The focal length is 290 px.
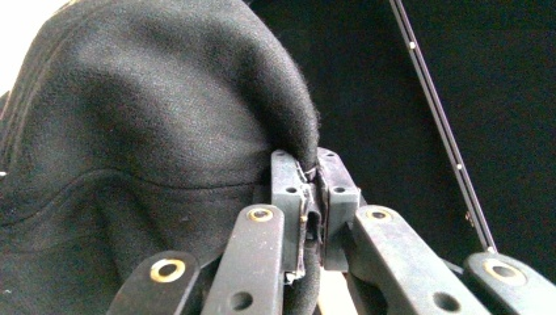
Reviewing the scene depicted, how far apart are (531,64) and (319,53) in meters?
0.847

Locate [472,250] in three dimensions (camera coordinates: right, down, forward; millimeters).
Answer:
(787, 373, 1142)

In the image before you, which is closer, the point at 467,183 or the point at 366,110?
the point at 467,183

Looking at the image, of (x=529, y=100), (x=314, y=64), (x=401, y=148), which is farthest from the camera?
(x=314, y=64)

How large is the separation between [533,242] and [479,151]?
0.362m

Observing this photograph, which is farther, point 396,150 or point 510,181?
point 396,150

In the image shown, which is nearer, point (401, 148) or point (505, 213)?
point (505, 213)

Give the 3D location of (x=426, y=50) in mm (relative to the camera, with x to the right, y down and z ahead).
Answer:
(616, -444, 1171)

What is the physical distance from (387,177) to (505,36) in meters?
0.686

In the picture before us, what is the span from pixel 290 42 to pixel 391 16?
523 mm

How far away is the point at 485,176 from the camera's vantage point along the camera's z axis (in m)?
1.082

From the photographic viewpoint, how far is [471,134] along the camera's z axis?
1.100m

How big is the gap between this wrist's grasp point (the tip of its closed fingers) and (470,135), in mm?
1241

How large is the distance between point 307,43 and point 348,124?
0.478 meters

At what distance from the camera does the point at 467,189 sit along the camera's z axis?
3.674ft

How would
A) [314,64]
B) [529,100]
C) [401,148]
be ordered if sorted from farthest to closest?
1. [314,64]
2. [401,148]
3. [529,100]

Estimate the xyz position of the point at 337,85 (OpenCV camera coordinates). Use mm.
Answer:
(295, -356, 1412)

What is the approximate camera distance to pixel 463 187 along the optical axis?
112.4 centimetres

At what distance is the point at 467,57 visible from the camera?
1095 millimetres

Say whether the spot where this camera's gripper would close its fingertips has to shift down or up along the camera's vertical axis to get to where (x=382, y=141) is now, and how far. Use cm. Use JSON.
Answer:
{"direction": "up", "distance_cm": 7.9}

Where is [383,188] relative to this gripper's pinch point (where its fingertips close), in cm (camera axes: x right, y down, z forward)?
(48.2, 14.1, 121.5)

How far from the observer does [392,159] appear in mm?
1292

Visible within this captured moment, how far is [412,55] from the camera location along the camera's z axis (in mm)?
1202

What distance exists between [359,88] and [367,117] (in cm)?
14.3

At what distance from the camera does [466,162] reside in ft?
3.660

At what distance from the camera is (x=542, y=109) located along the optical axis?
3.203 feet
